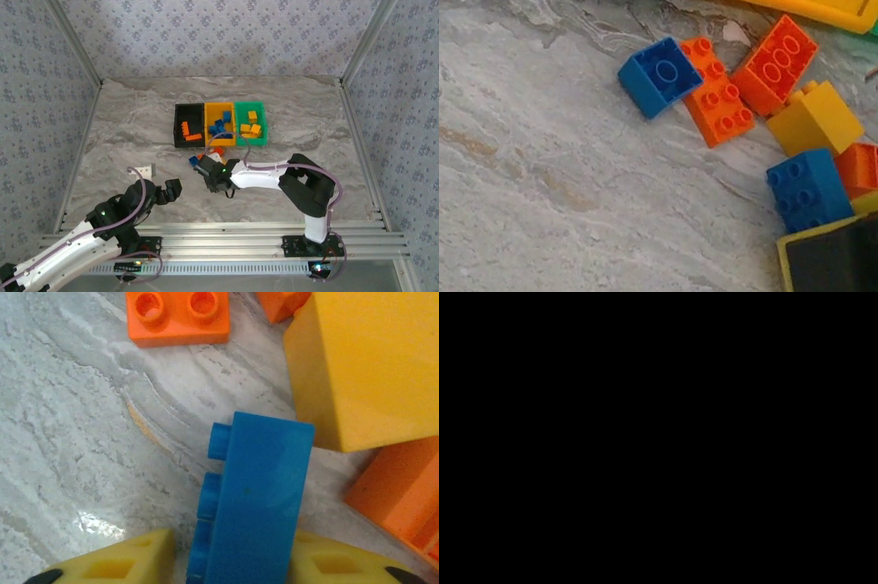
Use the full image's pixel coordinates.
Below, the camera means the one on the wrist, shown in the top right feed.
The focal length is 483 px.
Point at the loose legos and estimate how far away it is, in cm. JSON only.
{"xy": [775, 65], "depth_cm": 29.1}
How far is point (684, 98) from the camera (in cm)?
27.6
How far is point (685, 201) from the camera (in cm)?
25.4
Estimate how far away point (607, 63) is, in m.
0.266
